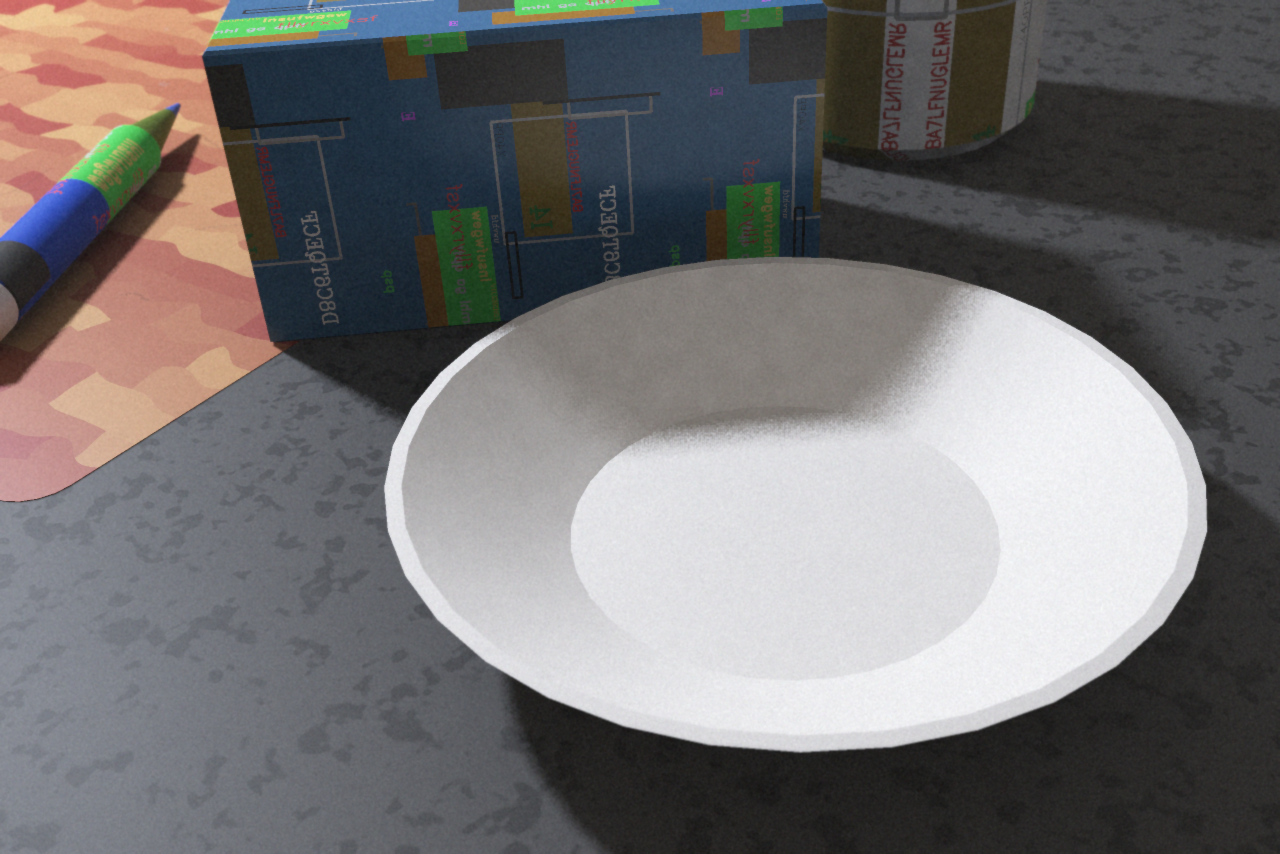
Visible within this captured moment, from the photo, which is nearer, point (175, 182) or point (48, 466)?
point (48, 466)

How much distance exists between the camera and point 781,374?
11.38 inches

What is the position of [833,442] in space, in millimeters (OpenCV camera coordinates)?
(40, 3, 274)

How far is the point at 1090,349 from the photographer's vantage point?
0.864ft

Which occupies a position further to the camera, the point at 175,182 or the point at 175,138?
the point at 175,138

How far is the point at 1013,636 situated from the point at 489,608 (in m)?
0.085

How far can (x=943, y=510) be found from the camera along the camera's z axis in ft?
0.835

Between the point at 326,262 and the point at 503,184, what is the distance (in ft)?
0.151

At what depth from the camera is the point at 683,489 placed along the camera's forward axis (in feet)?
0.865

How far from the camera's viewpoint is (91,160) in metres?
0.380

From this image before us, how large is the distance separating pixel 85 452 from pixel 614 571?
0.414ft

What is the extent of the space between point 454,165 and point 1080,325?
151 mm

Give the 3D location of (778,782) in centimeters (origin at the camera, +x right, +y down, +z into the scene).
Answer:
(2.2, 5.5, 20.8)

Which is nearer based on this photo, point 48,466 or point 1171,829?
point 1171,829

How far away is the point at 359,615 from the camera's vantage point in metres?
0.244

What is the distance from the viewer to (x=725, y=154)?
30.8cm

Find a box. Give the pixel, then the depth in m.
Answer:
(509, 149), 0.302 m

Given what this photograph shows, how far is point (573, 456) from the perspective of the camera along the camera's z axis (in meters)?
0.269
